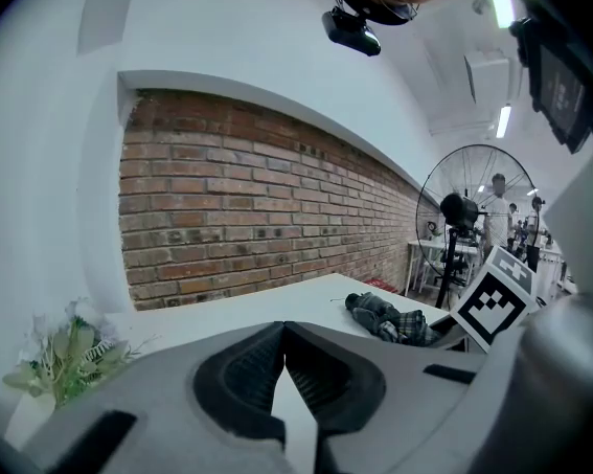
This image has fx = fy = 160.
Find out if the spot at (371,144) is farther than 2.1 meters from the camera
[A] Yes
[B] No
[B]
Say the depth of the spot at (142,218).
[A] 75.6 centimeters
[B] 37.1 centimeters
[B]
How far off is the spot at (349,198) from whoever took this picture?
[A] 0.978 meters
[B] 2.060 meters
[A]
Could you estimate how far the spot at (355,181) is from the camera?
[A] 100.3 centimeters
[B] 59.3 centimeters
[A]
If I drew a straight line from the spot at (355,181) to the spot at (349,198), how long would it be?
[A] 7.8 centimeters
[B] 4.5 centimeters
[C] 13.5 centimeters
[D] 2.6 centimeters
[C]
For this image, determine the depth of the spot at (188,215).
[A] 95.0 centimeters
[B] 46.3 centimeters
[B]
